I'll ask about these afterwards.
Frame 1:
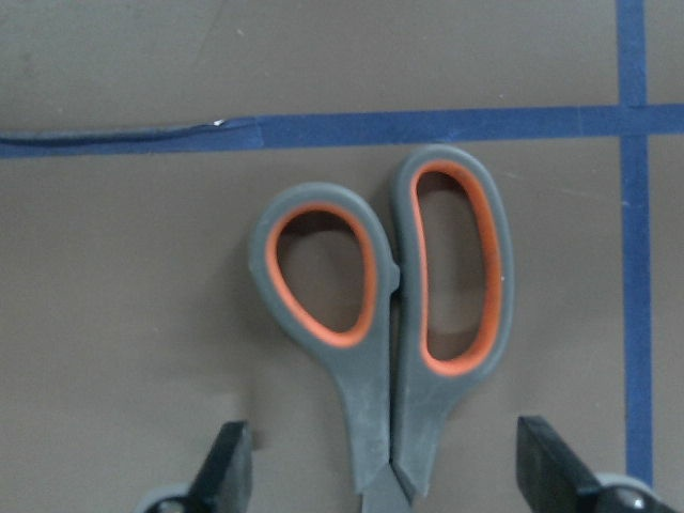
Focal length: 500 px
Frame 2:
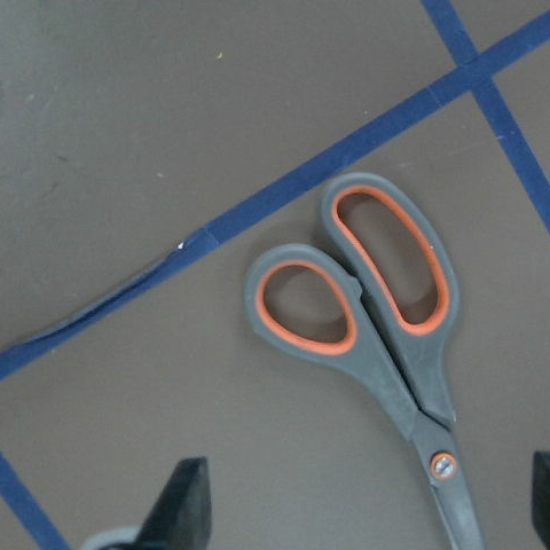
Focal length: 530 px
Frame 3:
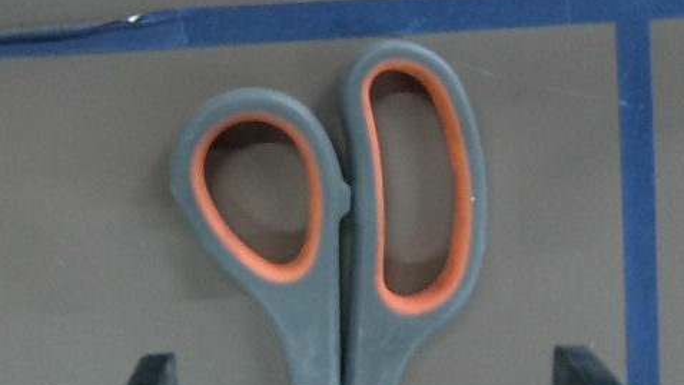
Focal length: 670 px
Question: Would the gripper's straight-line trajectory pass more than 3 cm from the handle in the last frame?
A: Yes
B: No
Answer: B

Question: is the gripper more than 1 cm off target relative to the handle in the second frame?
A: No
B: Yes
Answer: B

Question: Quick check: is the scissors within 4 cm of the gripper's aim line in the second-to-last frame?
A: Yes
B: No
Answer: A

